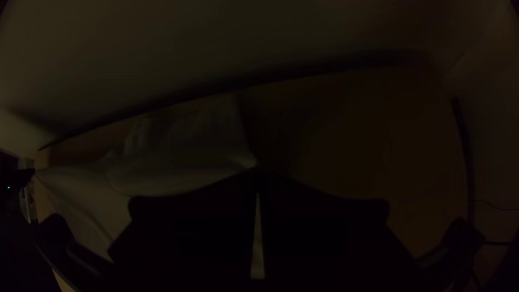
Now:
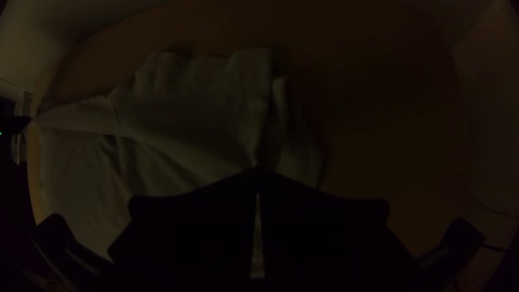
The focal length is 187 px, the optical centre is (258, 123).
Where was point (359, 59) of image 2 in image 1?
[343, 188]
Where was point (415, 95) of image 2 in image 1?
[406, 202]
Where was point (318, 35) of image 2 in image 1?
[295, 169]
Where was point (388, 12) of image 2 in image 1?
[384, 93]
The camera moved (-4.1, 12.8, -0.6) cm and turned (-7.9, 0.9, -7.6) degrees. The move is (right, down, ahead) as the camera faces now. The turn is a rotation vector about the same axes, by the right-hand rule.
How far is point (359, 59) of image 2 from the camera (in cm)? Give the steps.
Same point in image 1: (343, 188)
Lens distortion: too large to triangulate
Depth ≈ 18.4 cm
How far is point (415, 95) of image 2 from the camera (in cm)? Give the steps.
Same point in image 1: (406, 202)
Lens distortion: too large to triangulate
Depth ≈ 17.1 cm
